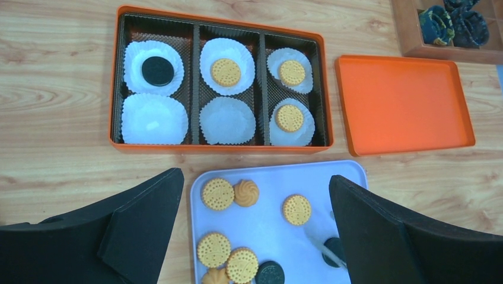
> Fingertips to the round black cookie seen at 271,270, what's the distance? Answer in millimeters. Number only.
287
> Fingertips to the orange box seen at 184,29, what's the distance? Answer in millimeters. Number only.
329
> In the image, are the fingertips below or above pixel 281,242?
above
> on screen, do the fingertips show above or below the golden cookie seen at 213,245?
above
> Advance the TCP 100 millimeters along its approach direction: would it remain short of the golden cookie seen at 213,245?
no
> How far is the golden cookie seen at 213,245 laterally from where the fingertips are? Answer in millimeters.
left by 60
